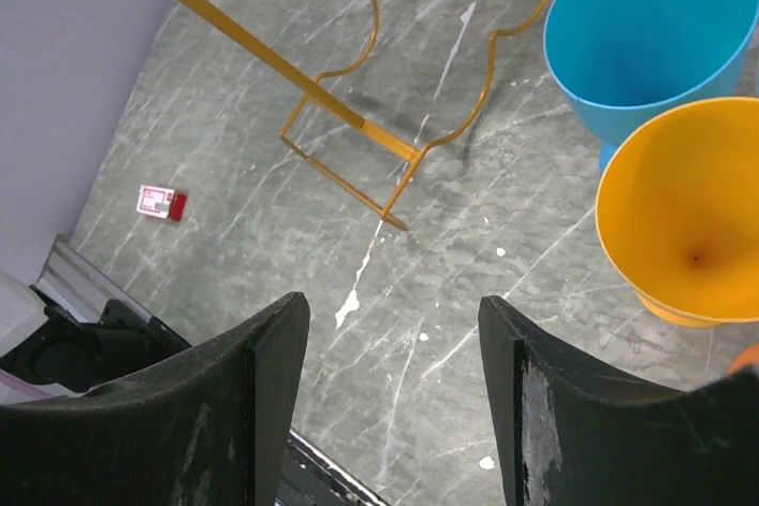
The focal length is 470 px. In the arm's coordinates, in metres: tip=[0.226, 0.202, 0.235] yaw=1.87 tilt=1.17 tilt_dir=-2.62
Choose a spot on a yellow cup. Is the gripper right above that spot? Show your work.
Yellow cup: at (726, 200)
Spot straight below the gripper: (544, 338)
Offset right in the image ≈ 0.111 m
Offset up in the image ≈ 0.058 m
Image right, in the arm's axes = (cos(yaw), sin(yaw)) = (cos(1.87), sin(1.87)) = (-0.295, 0.956)
Image up, in the arm's axes = (-sin(yaw), cos(yaw)) = (-0.956, -0.295)
Move = offset right × image right + offset up × image up = 0.111 × (-0.295, 0.956) + 0.058 × (-0.956, -0.295) = (-0.088, 0.089) m
Target = tip + move = (0.226, 0.202) + (-0.088, 0.089) = (0.138, 0.291) m
Distance to move = √((-0.088)² + 0.089²) = 0.125 m
Lined up (within 0.02 m)? 0.125 ≥ 0.02, so no
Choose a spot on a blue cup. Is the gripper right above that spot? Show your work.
Blue cup: at (644, 46)
Spot straight below the gripper: (544, 338)
Offset right in the image ≈ 0.086 m
Offset up in the image ≈ 0.148 m
Image right, in the arm's axes = (cos(yaw), sin(yaw)) = (cos(1.87), sin(1.87)) = (-0.295, 0.956)
Image up, in the arm's axes = (-sin(yaw), cos(yaw)) = (-0.956, -0.295)
Move = offset right × image right + offset up × image up = 0.086 × (-0.295, 0.956) + 0.148 × (-0.956, -0.295) = (-0.167, 0.039) m
Target = tip + move = (0.226, 0.202) + (-0.167, 0.039) = (0.059, 0.241) m
Distance to move = √((-0.167)² + 0.039²) = 0.171 m
Lined up (within 0.02 m)? 0.171 ≥ 0.02, so no
